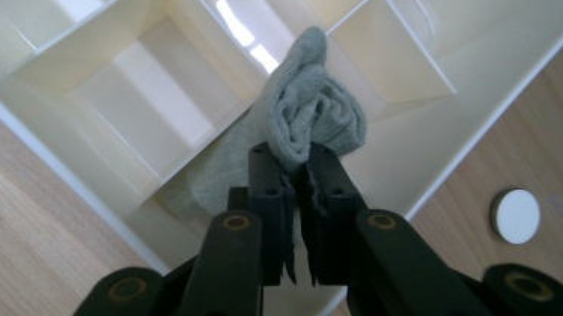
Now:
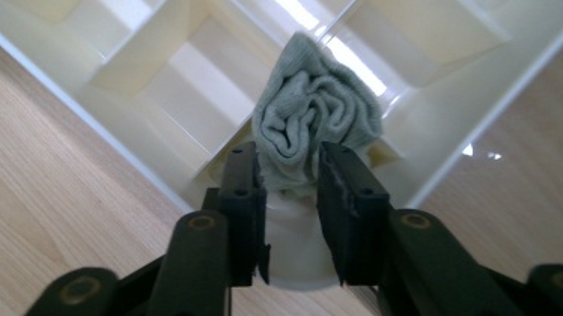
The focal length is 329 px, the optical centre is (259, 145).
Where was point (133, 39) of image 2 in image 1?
[77, 31]
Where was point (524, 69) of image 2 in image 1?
[478, 124]
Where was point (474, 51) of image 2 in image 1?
[422, 96]
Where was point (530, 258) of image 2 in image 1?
hidden
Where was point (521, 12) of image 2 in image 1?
[462, 68]
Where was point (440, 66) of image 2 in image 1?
[387, 105]
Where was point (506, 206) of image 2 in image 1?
[430, 239]
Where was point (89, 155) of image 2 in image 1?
out of view
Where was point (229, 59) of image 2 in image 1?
[184, 67]
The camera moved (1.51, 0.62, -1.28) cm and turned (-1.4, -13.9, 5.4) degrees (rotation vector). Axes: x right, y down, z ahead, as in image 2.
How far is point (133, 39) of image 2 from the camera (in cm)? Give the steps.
Match in image 1: (77, 31)
Lens distortion: small
With the camera's turn undone = (77, 31) rotated by (1.4, 13.9, -5.4) degrees = (160, 46)
Disparity in x = 160 - 133 = 27 px
Pixels from centre = 160 - 259 = -99 px
Depth = (focal length * move right - pixels from centre * move ahead) / disparity = (329 * 1.51 - (-99) * (-1.28)) / 27 = (496.79 - 126.72) / 27 = 370.07 / 27 = 13.7 cm
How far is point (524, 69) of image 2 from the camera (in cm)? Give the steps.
Match in image 1: (478, 124)
Lens distortion: small
With the camera's turn undone = (478, 124) rotated by (1.4, 13.9, -5.4) degrees = (615, 80)
Disparity in x = 615 - 524 = 91 px
Pixels from centre = 615 - 259 = 356 px
Depth = (focal length * move right - pixels from centre * move ahead) / disparity = (329 * 1.51 - 356 * (-1.28)) / 91 = (496.79 - (-455.68)) / 91 = 952.47 / 91 = 10.5 cm
